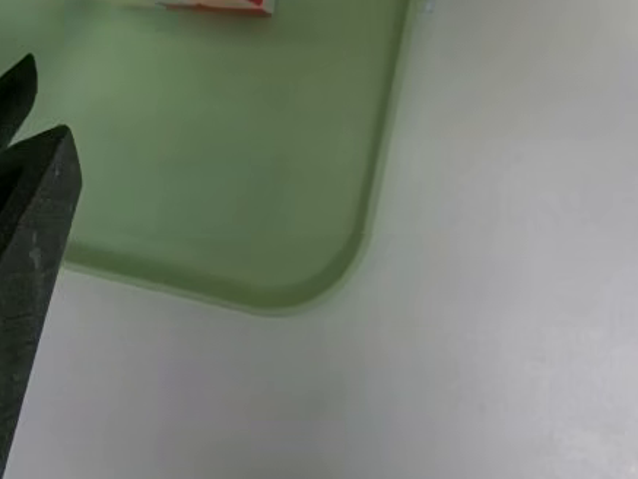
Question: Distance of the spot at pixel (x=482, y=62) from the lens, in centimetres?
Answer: The camera is 30.7 centimetres from the spot at pixel (x=482, y=62).

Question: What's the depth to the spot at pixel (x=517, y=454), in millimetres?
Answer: It's roughly 320 millimetres from the lens.

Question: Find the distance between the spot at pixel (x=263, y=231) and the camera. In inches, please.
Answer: It's roughly 12.8 inches from the lens.

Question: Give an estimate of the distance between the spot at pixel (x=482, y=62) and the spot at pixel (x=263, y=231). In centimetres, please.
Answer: About 9.3 centimetres, straight-line.

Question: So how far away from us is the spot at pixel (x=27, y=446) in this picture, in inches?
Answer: Looks like 14.0 inches.

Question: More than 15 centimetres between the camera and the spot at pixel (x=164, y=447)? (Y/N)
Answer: Y

